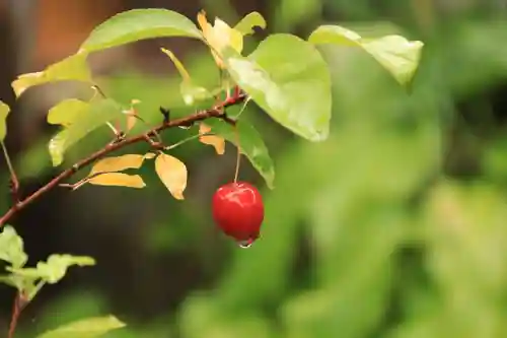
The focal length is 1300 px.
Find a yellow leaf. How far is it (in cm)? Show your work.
Location: (55, 73)
Opposite edges: (11, 85), (87, 65)
Apparent size = √((87 − 11)² + (85 − 65)²) = 79 px
Actual size ≈ 2.7 cm
Distance from the camera = focal length × actual size ÷ apparent size = 1300 × 2.7 ÷ 79 = 44.4 cm
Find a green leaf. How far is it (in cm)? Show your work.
Location: (139, 28)
Opposite edges: (81, 45), (193, 22)
Apparent size = √((193 − 81)² + (45 − 22)²) = 114 px
Actual size ≈ 3.8 cm
Distance from the camera = focal length × actual size ÷ apparent size = 1300 × 3.8 ÷ 114 = 43.3 cm
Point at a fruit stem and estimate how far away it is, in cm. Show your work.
Location: (238, 153)
Opposite edges: (236, 125), (236, 182)
Apparent size = 182 − 125 = 57 px
Actual size ≈ 2.3 cm
Distance from the camera = focal length × actual size ÷ apparent size = 1300 × 2.3 ÷ 57 = 52.5 cm
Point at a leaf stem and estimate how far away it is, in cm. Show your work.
Location: (187, 140)
Opposite edges: (164, 148), (212, 133)
Apparent size = √((212 − 164)² + (148 − 133)²) = 50 px
Actual size ≈ 1.8 cm
Distance from the camera = focal length × actual size ÷ apparent size = 1300 × 1.8 ÷ 50 = 46.8 cm
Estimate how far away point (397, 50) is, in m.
0.422
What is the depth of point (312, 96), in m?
0.407
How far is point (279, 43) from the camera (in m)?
0.424
